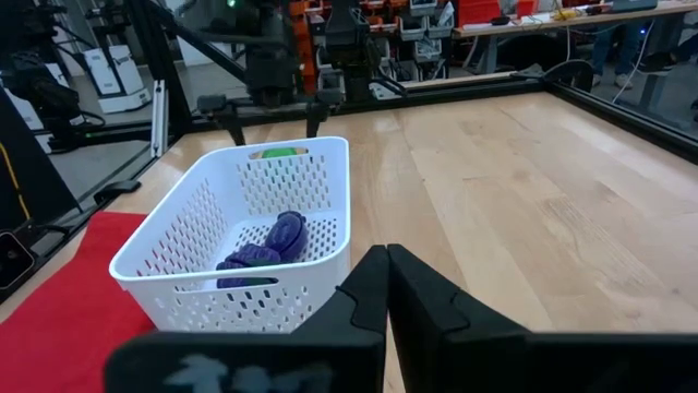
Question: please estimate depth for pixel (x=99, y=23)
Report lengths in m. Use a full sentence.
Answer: The depth of pixel (x=99, y=23) is 2.975 m.

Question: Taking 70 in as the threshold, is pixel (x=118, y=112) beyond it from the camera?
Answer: Yes.

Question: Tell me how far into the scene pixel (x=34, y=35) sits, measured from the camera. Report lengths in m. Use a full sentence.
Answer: Measured from the camera, pixel (x=34, y=35) is 2.541 m away.

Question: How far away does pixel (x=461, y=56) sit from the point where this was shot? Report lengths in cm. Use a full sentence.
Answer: Pixel (x=461, y=56) appears at a camera distance of 220.8 cm.

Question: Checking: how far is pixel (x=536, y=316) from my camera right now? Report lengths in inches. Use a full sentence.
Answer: Looking through the camera, pixel (x=536, y=316) is about 9.6 in away.

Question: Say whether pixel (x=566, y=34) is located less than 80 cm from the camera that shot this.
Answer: No.

